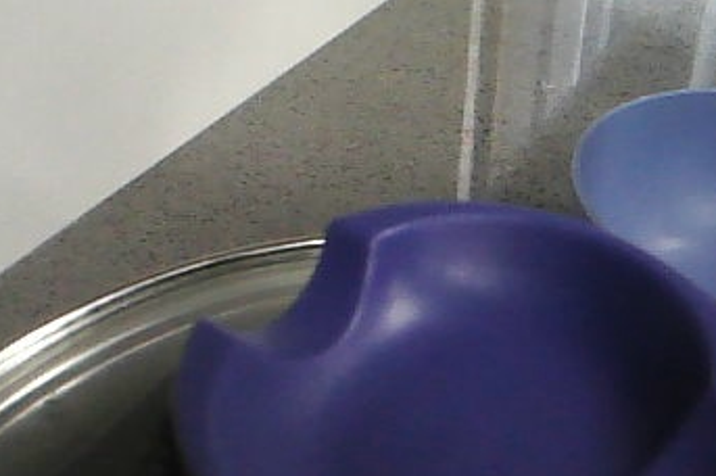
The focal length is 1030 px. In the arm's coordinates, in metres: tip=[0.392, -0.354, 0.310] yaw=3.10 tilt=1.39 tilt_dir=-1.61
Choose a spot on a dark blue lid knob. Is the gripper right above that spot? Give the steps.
Dark blue lid knob: at (470, 410)
Going straight down, the gripper lands at: (478, 430)
Gap right in the picture ≈ -0.001 m
Gap up in the picture ≈ -0.006 m
Picture right, in the arm's axes = (cos(yaw), sin(yaw)) = (cos(3.10), sin(3.10)) = (-0.999, 0.042)
Picture up, in the arm's axes = (-sin(yaw), cos(yaw)) = (-0.042, -0.999)
Move = gap right × picture right + gap up × picture up = -0.001 × (-0.999, 0.042) + (-0.006) × (-0.042, -0.999) = (0.001, 0.006) m
Goal = tip + move = (0.392, -0.354) + (0.001, 0.006) = (0.393, -0.348) m
Length of the move = √(0.001² + 0.006²) = 0.006 m
Lined up (within 0.02 m)? 0.006 < 0.02, so yes
